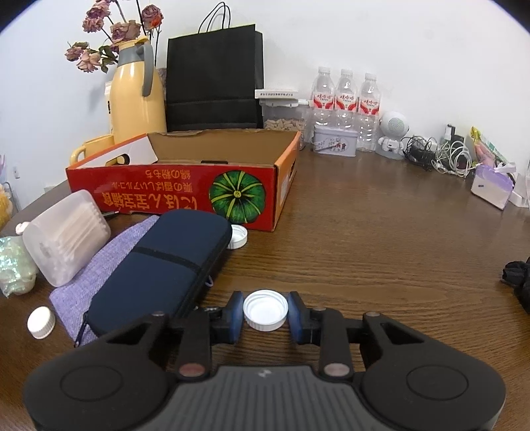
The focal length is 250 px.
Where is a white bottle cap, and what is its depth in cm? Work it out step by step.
Location: (265, 310)
Opposite edges: (265, 289), (265, 332)
Apparent size = 332 - 289 = 43 px
Real size ≈ 2.7 cm
Distance = focal length × real size / apparent size = 250 × 2.7 / 43 = 15.7 cm
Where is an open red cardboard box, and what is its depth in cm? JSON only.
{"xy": [172, 192], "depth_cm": 25.4}
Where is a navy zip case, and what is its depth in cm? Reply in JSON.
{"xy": [159, 269], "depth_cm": 16.0}
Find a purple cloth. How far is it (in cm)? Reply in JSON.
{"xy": [123, 242], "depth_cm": 20.5}
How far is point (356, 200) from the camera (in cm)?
33.3
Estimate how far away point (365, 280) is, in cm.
19.6
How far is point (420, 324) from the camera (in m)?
0.153
